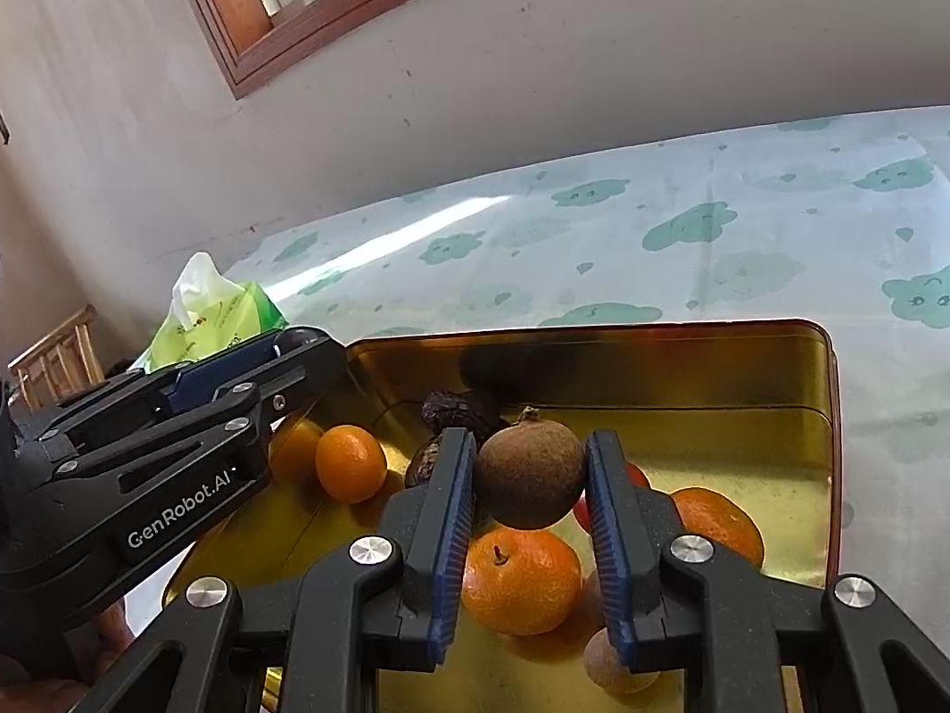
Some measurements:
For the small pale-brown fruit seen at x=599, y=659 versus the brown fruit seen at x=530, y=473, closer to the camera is the brown fruit.
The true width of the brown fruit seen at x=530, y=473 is 2.4 centimetres.
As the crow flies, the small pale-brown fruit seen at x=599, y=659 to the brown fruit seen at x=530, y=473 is 8.1 centimetres.
